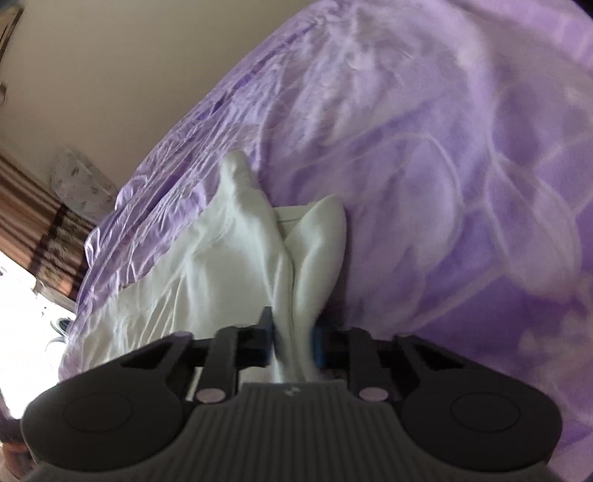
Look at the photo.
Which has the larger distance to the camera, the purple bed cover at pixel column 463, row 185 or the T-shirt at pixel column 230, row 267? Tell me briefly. Probably the T-shirt.
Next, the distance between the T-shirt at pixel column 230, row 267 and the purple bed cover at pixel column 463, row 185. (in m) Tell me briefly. About 0.155 m, straight-line.
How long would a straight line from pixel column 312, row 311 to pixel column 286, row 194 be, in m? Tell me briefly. Looks like 0.116 m.
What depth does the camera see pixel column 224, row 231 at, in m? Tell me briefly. 0.216 m.
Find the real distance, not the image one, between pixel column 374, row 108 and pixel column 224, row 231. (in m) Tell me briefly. About 0.152 m.
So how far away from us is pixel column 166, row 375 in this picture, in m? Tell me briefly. It's about 0.061 m away.
